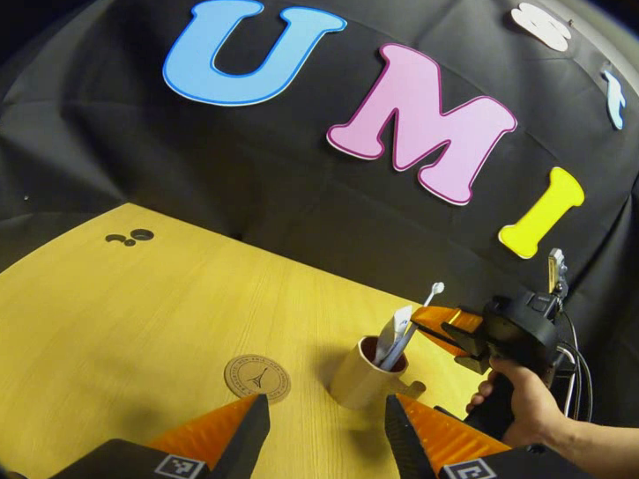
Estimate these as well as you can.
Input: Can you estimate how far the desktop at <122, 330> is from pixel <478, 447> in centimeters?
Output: approx. 40.2 cm
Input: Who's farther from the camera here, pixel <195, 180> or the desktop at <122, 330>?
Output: pixel <195, 180>
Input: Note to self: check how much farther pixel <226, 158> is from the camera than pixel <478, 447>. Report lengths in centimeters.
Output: approx. 50.4 cm
